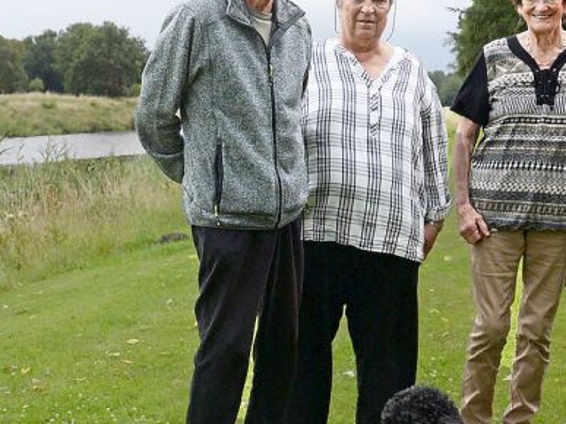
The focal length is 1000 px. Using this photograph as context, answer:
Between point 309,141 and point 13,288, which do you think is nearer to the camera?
point 309,141

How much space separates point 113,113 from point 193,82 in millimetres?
56155

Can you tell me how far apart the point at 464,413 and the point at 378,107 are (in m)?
1.57

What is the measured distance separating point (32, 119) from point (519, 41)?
4762 centimetres

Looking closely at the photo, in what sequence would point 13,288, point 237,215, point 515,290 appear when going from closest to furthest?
point 237,215 < point 515,290 < point 13,288

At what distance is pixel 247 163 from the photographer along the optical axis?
13.5 ft

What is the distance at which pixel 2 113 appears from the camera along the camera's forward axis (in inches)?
1922

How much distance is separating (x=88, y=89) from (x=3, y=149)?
62133 millimetres

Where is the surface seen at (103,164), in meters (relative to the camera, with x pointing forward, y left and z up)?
(21.32, 3.88, 1.02)

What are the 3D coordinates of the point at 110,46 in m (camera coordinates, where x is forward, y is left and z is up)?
(76.27, 13.24, 12.70)

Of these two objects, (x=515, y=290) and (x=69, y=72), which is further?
(x=69, y=72)

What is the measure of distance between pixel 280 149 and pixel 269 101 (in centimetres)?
21

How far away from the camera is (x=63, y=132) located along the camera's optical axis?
50433 millimetres

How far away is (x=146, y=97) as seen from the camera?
4134 mm

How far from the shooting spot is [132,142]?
42987 millimetres

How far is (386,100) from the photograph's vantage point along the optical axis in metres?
4.77

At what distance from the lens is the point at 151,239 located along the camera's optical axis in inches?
602

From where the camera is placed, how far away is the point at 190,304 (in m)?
9.59

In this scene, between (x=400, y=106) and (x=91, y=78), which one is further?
(x=91, y=78)

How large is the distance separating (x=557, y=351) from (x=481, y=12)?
1149 inches

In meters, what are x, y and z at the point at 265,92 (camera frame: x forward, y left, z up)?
(4.20, 0.08, 0.50)

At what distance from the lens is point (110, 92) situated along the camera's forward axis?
243 ft

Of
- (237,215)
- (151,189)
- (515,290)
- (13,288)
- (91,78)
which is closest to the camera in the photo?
(237,215)
